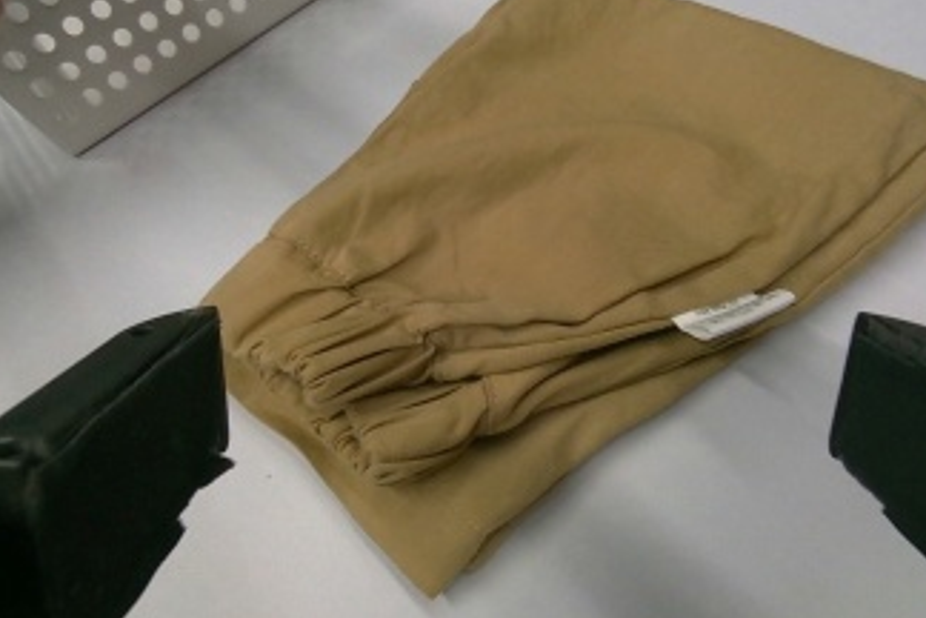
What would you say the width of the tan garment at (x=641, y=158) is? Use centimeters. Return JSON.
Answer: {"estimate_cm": 21.6}
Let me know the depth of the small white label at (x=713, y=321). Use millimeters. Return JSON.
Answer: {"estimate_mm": 156}
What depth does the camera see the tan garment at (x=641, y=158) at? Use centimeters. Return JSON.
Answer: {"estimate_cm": 20.2}
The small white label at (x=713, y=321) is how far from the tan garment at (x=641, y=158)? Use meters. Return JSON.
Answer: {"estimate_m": 0.068}
